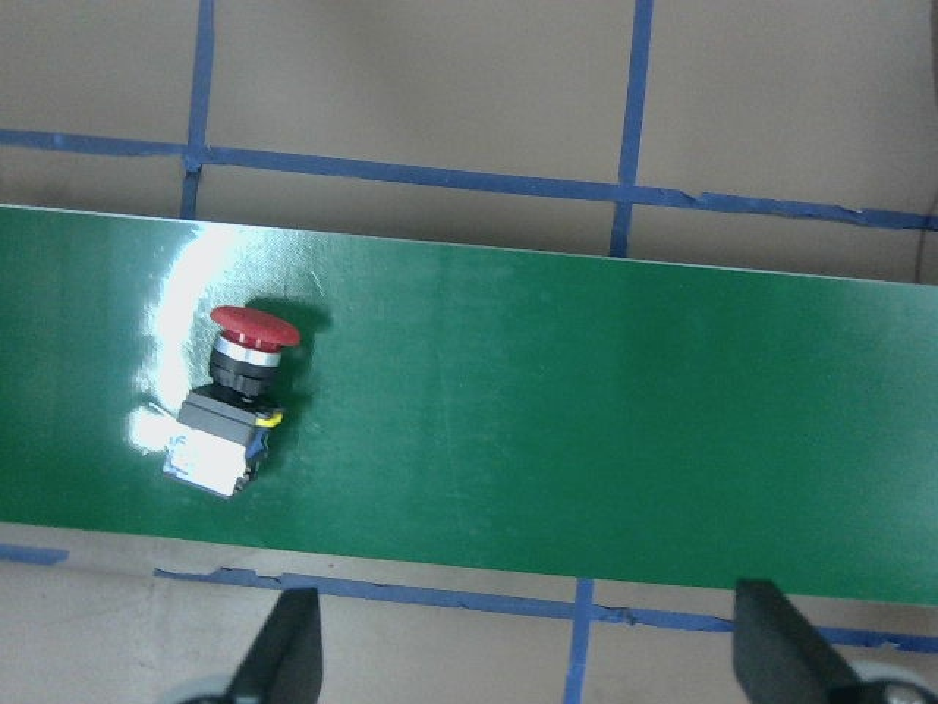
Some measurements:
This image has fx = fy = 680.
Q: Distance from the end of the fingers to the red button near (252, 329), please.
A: Roughly 189 mm.
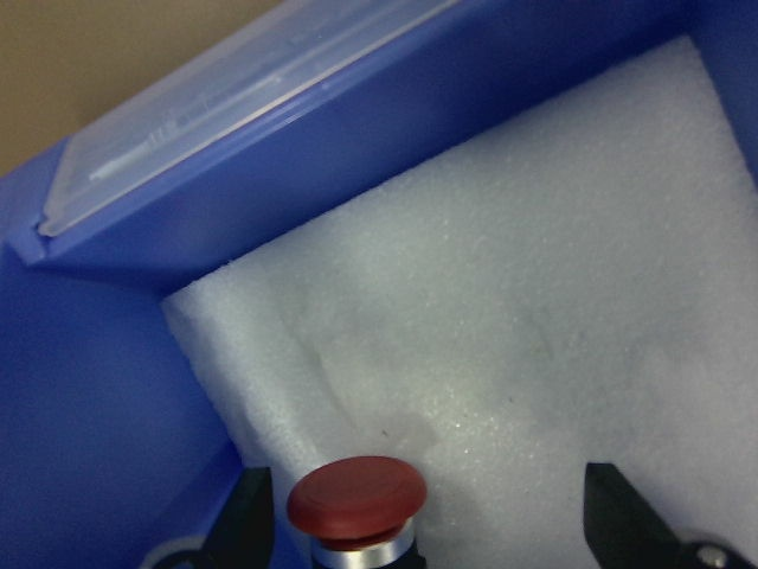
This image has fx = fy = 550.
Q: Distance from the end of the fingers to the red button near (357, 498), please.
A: Roughly 27 mm.
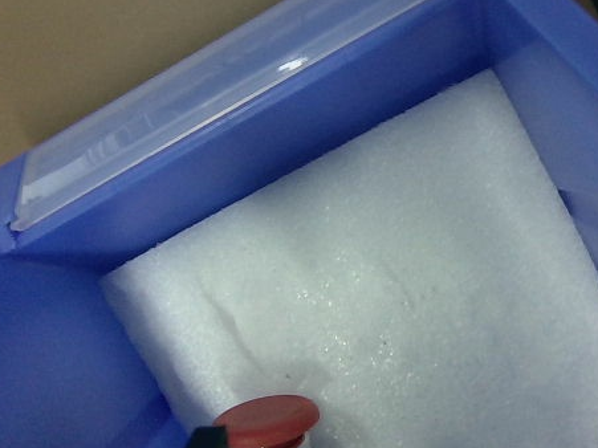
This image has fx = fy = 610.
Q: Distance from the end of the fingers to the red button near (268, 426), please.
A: Roughly 61 mm.
